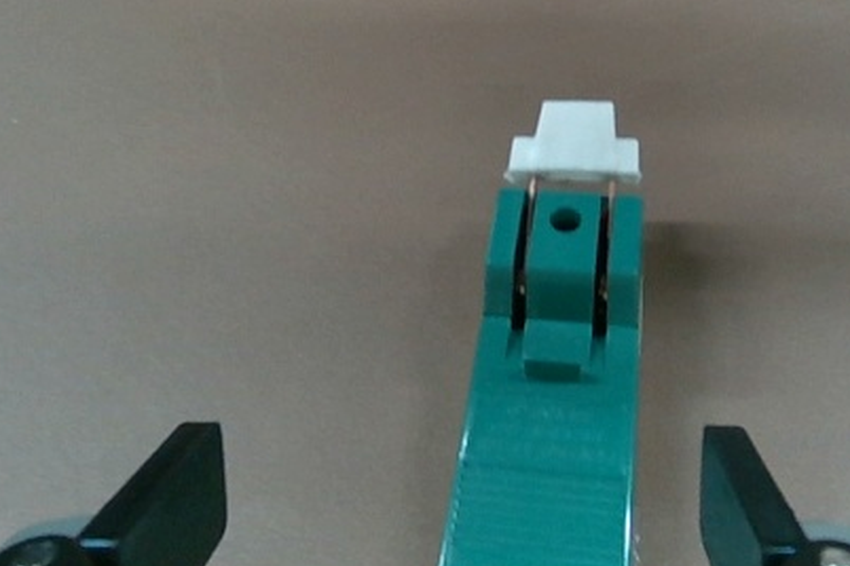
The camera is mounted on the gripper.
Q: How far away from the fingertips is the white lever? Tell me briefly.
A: From the end effector fingertips to the white lever it is 4.2 inches.
